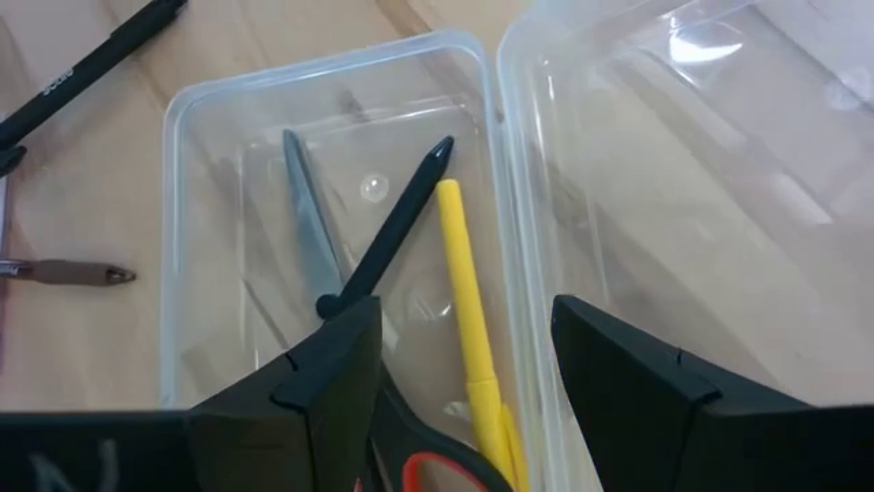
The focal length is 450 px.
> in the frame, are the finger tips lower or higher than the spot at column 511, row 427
higher
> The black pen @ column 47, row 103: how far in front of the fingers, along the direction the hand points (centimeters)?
13.0
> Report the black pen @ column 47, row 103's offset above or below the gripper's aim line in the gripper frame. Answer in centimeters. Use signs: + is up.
4.5
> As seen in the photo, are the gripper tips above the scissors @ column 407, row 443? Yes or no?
yes
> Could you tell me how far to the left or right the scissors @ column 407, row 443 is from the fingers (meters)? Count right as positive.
-0.020
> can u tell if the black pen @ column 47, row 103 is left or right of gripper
left
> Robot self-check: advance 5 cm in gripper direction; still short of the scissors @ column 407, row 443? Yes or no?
no
